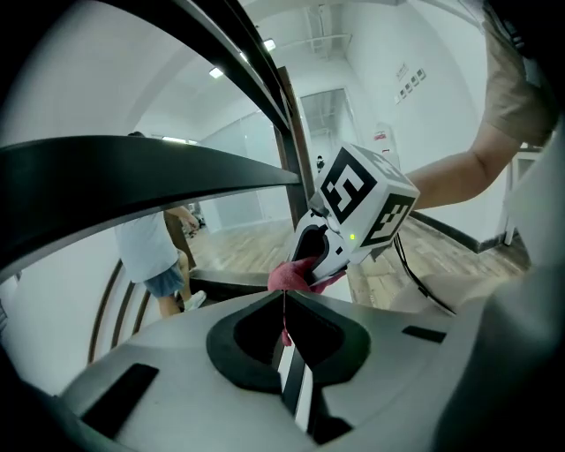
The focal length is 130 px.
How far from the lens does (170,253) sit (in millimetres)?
733

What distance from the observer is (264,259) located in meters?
1.315

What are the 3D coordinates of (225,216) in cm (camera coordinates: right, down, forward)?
(-157.5, -24.1, 335.2)

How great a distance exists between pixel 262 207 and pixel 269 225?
58.9 cm

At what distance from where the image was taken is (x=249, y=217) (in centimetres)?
319.2

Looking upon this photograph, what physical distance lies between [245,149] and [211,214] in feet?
5.858

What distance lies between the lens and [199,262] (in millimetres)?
1506

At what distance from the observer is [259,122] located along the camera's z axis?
2.428 m

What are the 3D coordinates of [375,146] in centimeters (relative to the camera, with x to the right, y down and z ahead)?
(130.7, -116.0, 156.1)

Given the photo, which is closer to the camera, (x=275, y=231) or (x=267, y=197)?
(x=275, y=231)

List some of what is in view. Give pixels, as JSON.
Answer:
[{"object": "cloth", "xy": [290, 274]}]

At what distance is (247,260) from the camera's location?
4.423 ft

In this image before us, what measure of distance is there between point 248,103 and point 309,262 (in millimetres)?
3578

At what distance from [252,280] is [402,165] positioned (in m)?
2.270

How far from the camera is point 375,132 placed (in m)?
1.441

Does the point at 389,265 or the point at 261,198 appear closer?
the point at 389,265

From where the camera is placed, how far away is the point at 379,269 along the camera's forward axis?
78.2 cm

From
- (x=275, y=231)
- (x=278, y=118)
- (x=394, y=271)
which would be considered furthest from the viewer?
(x=275, y=231)
